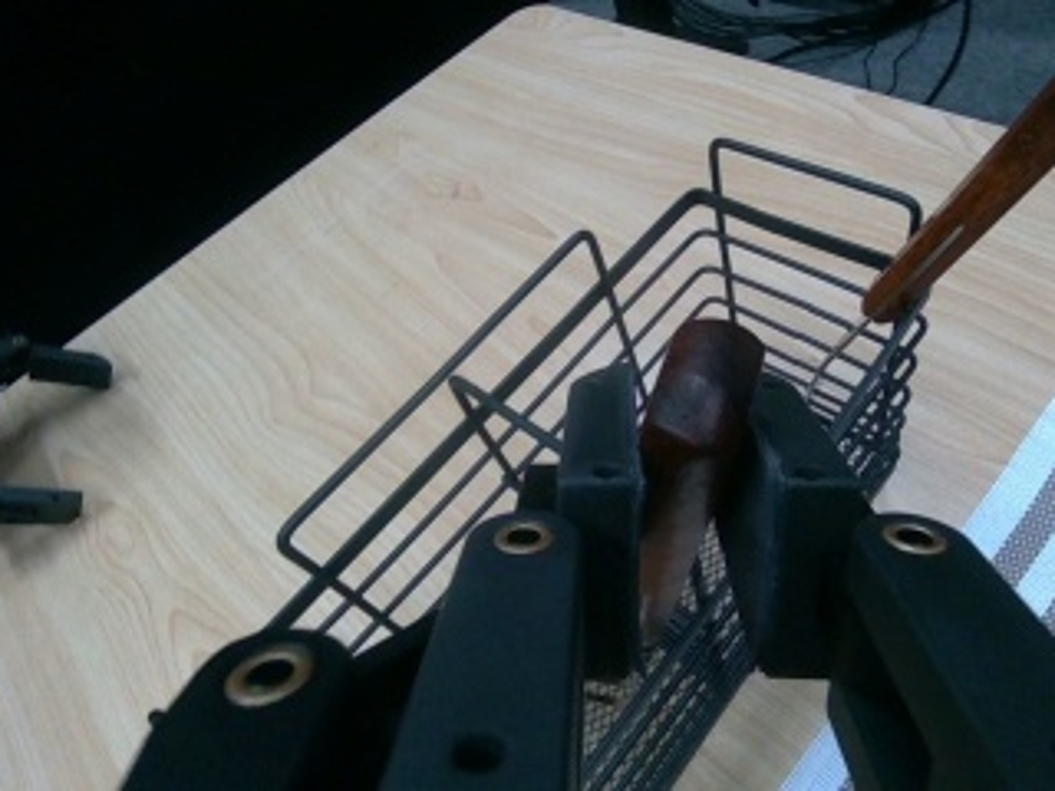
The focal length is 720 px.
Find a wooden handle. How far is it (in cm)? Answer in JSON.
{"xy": [957, 222], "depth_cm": 15.5}
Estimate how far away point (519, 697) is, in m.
0.052
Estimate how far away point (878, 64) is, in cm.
144.9
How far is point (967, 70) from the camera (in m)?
1.371
